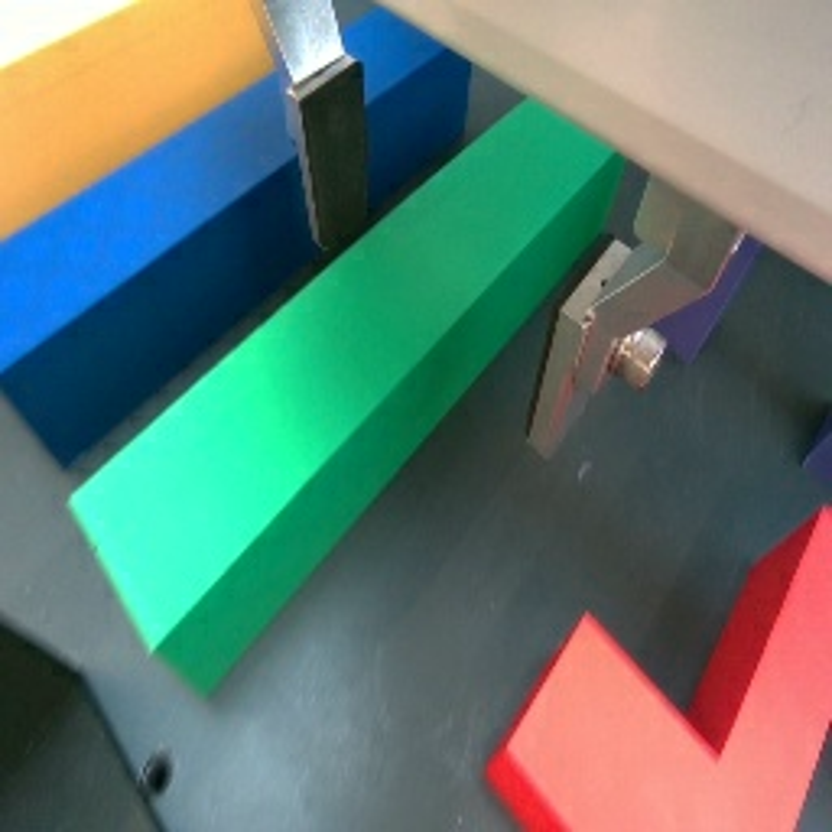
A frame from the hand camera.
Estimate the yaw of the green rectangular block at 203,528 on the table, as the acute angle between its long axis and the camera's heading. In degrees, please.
39 degrees.
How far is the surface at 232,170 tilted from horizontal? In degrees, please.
1 degree.
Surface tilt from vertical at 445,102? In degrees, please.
1 degree.
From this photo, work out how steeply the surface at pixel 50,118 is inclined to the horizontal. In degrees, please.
89 degrees.
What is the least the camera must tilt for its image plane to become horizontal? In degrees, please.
34 degrees.
